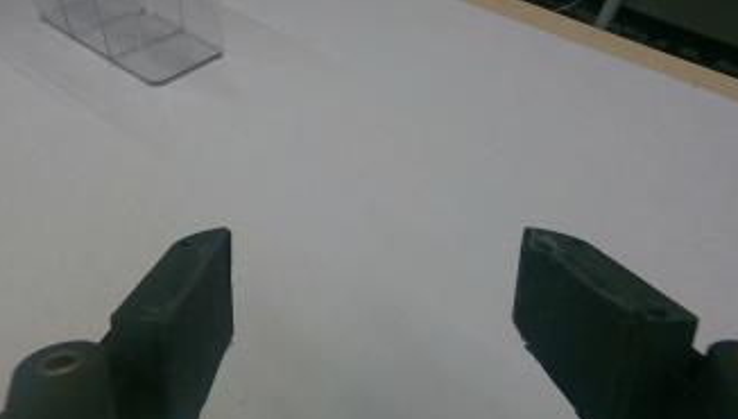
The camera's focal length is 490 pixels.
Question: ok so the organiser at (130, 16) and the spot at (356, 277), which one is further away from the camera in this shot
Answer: My answer is the organiser at (130, 16).

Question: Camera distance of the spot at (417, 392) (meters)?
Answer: 0.177 m from the camera.

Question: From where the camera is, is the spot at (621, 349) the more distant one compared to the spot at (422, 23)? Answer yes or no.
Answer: no

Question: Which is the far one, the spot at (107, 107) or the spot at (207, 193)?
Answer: The spot at (107, 107) is farther.

